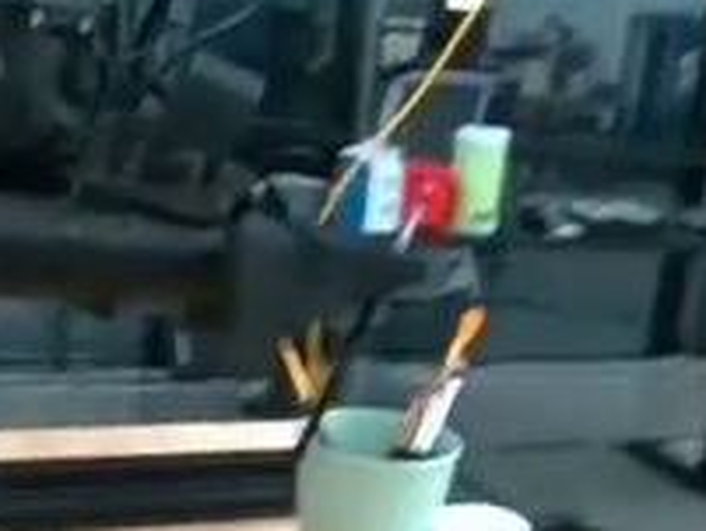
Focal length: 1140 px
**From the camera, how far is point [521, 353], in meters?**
4.420 m.

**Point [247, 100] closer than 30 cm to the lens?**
No

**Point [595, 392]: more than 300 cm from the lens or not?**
Yes

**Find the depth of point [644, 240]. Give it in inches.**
Somewhere near 108.8 in.

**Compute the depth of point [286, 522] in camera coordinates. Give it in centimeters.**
The depth is 71.4 cm.

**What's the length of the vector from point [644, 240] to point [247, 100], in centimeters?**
Looks like 239.2 cm.

